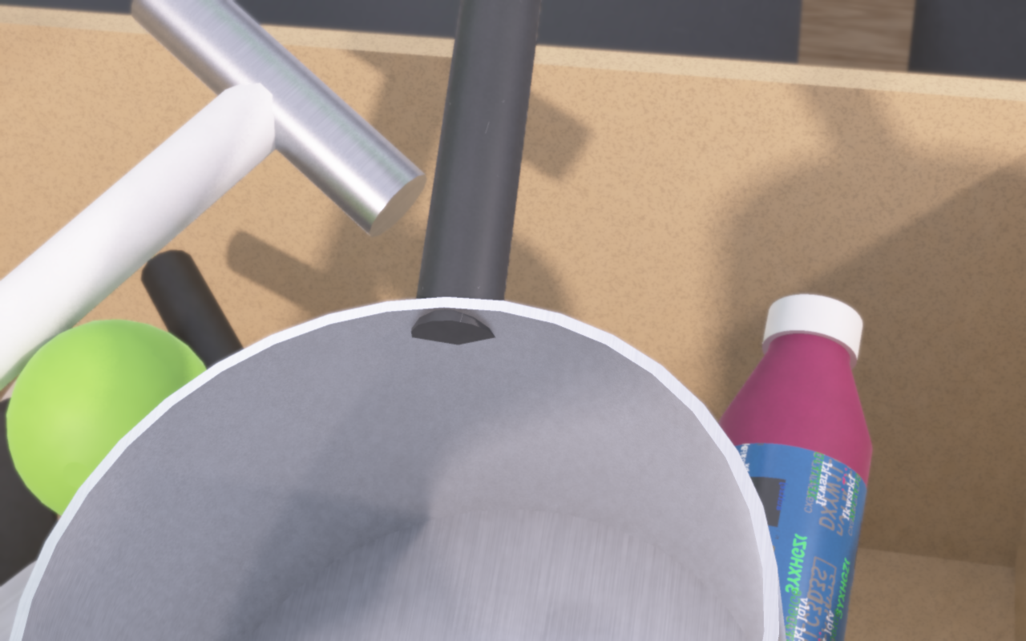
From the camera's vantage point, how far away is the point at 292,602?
478 millimetres

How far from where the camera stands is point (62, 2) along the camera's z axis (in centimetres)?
270.9

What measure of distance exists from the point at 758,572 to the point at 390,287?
1.120 ft

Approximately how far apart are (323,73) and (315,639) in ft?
0.824

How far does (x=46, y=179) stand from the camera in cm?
70.4

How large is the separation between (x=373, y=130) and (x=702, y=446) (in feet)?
0.686

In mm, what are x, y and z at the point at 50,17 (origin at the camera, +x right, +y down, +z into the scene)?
(-179, -118, 666)

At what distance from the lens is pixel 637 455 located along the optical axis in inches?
16.86

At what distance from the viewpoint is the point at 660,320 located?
0.675 m

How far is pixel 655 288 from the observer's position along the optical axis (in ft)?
2.188

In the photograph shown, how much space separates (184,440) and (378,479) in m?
0.065

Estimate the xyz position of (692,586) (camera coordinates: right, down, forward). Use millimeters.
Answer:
(48, 71, 455)

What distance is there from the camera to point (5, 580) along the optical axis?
0.645 m

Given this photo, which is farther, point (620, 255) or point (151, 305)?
point (151, 305)

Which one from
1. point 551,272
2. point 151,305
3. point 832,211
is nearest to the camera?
point 832,211

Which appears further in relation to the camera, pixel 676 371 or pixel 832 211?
pixel 676 371

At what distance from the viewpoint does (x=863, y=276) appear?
2.106 feet

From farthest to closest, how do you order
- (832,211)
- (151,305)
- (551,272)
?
(151,305) > (551,272) > (832,211)

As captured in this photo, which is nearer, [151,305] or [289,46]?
[289,46]

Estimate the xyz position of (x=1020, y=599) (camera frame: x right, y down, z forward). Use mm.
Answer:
(199, 109, 671)

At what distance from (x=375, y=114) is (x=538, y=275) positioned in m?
0.090

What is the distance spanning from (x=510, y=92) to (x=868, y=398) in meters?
0.287

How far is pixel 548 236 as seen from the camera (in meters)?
0.664
